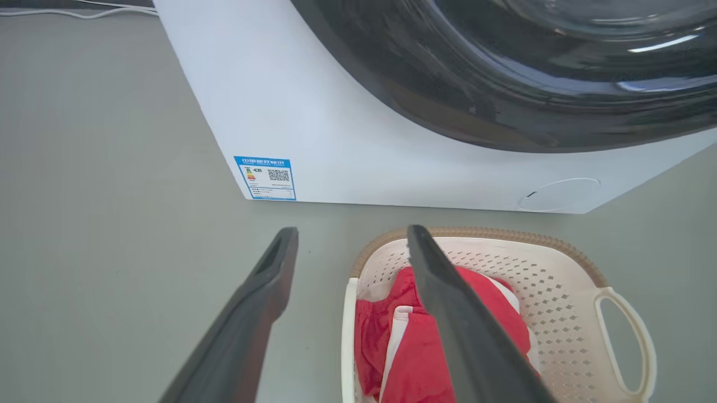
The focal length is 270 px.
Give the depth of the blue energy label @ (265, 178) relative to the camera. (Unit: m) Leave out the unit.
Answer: 0.445
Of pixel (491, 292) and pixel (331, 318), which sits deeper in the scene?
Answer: pixel (331, 318)
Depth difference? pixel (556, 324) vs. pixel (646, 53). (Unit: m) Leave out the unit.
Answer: 0.154
